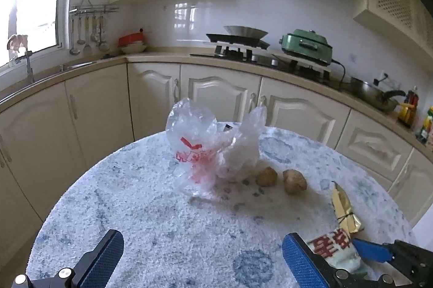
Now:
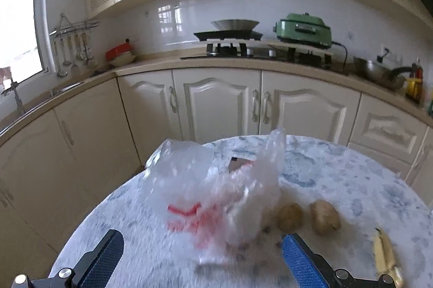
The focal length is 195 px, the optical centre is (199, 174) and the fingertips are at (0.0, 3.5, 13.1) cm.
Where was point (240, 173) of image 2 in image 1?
[231, 130]
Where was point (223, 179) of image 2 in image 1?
[219, 134]
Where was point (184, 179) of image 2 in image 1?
[193, 125]
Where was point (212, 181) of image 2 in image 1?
[211, 133]
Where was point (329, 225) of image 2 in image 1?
[296, 184]
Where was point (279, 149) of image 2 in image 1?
[261, 120]
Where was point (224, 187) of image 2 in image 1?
[219, 138]
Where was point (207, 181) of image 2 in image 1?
[208, 132]
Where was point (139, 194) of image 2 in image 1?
[147, 149]
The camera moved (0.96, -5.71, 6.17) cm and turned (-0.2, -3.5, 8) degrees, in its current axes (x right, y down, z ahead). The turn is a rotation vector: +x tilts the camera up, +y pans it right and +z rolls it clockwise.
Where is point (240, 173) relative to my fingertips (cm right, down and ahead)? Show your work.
In image 1: (231, 130)
Lens distortion: small
Without the rotation = (231, 130) rotated by (0.2, 3.5, -8) degrees = (237, 124)
Shift in y = 124 - 173 = -49 px
Pixels from centre = 124 - 174 = -50 px
Depth = (focal length × move down - pixels from centre × move ahead) / shift = (195 × (-5.71) - (-50) × 6.17) / (-49) = (-1113.45 - (-308.5)) / (-49) = -804.95 / (-49) = 16.4 cm
Right of the camera = (x - centre x) × depth / focal length = (240 - 199) × 16.4 / 195 = 3.4 cm
Down from the camera = (y - centre y) × depth / focal length = (173 - 174) × 16.4 / 195 = -0.1 cm
Offset = (right, down, depth) - fingertips = (3.4, -0.1, 16.4) - (0.0, 3.5, 13.1) = (3.4, -3.6, 3.3) cm
Would closing now pinch that exact spot? no
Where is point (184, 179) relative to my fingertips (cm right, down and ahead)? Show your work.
In image 1: (193, 125)
Lens distortion: small
Without the rotation = (193, 125) rotated by (0.2, 3.5, -8) degrees = (198, 125)
Shift in y = 125 - 179 = -54 px
Pixels from centre = 125 - 174 = -49 px
Depth = (focal length × move down - pixels from centre × move ahead) / shift = (195 × (-5.71) - (-49) × 6.17) / (-54) = (-1113.45 - (-302.33)) / (-54) = -811.12 / (-54) = 15.0 cm
Right of the camera = (x - centre x) × depth / focal length = (184 - 199) × 15.0 / 195 = -1.2 cm
Down from the camera = (y - centre y) × depth / focal length = (179 - 174) × 15.0 / 195 = 0.4 cm
Offset = (right, down, depth) - fingertips = (-1.2, 0.4, 15.0) - (0.0, 3.5, 13.1) = (-1.2, -3.1, 1.9) cm
Would closing now pinch that exact spot? no
